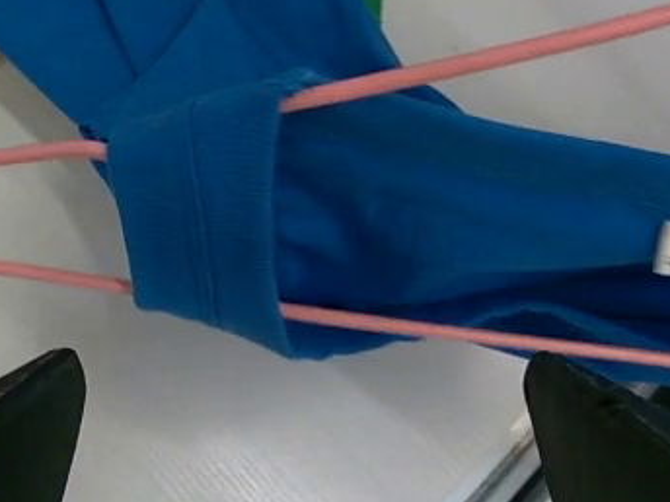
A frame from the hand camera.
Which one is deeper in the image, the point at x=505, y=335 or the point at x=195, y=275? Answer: point at x=505, y=335
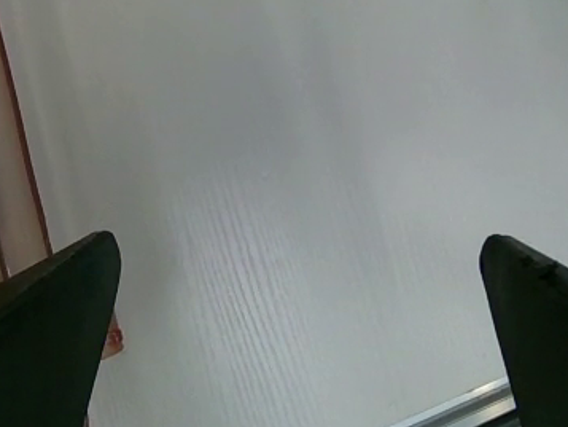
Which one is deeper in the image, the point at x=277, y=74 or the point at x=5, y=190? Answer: point at x=277, y=74
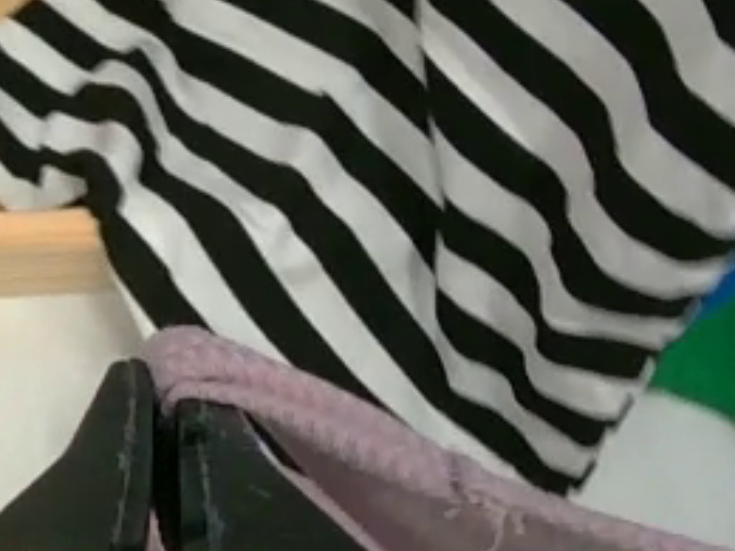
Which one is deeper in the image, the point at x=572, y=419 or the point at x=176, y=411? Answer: point at x=572, y=419
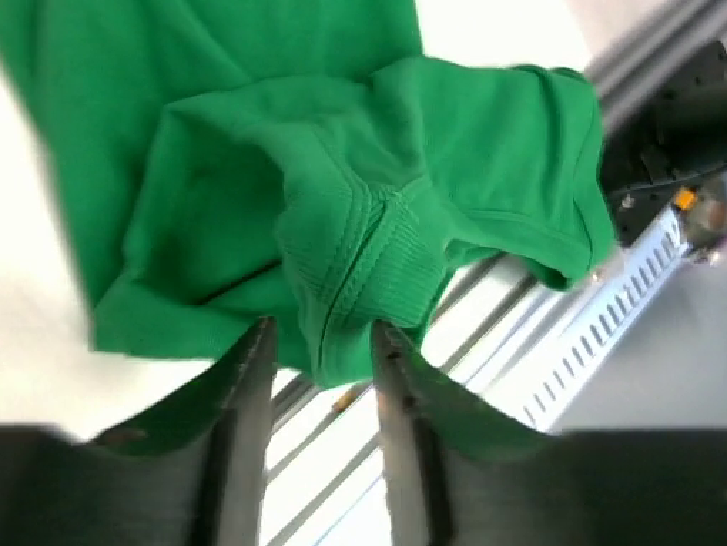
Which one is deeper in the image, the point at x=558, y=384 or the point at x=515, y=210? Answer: point at x=558, y=384
